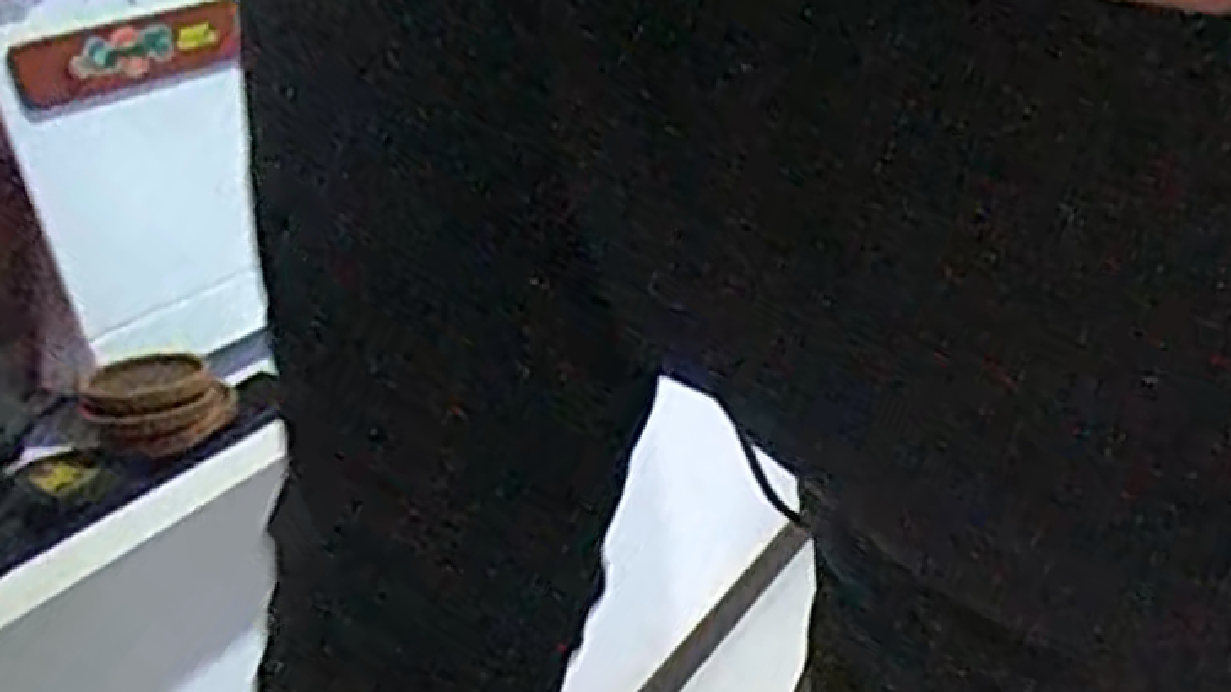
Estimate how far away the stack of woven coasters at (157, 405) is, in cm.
102.0
